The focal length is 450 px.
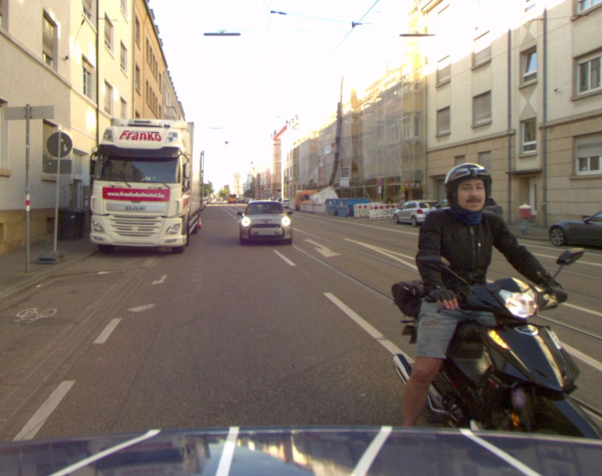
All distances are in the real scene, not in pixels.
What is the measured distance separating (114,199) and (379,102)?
94.7ft

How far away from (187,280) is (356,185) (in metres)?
34.4

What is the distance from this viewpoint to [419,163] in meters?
32.7

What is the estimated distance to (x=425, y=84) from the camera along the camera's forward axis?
31.8 metres

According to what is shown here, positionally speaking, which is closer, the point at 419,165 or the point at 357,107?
the point at 419,165

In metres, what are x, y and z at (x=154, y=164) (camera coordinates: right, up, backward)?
(-3.88, 1.89, -11.10)

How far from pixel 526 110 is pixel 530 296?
2315 cm

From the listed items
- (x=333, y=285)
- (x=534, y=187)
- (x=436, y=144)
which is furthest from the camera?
(x=436, y=144)

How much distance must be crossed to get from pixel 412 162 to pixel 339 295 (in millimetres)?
28791

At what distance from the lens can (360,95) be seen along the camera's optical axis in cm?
4237

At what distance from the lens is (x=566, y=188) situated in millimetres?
20680

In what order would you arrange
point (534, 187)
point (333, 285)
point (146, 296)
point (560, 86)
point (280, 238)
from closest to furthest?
point (146, 296)
point (333, 285)
point (280, 238)
point (560, 86)
point (534, 187)

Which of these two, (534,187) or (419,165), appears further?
(419,165)

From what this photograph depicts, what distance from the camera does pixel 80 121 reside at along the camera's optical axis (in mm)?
16094

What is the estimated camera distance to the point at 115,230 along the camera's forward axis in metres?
10.8

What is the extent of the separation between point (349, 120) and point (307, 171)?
65.9ft

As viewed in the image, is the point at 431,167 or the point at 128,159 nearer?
the point at 128,159

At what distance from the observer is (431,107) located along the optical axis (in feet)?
104

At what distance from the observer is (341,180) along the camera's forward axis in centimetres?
4584

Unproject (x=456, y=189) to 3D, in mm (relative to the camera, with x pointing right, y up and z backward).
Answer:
(9130, 3062, -29063)

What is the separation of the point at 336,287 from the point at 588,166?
16641 millimetres

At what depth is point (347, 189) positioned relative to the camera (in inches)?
1823

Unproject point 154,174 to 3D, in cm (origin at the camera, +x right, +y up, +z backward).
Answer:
(-383, 162, -1096)
